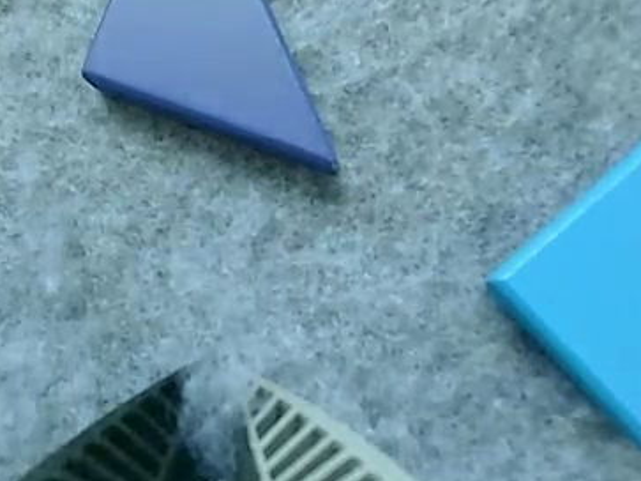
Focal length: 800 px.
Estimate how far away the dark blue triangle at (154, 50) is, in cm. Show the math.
Physical size ≈ 3.2 cm
Edges: (87, 81), (266, 0)
Size in pixels = √((266 − 87)² + (81 − 0)²) = 196 px
Depth = focal length × physical size / size in pixels = 800 × 3.2 / 196 = 13.1 cm
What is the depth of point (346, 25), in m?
0.136
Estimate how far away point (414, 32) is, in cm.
13.4
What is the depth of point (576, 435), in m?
0.124
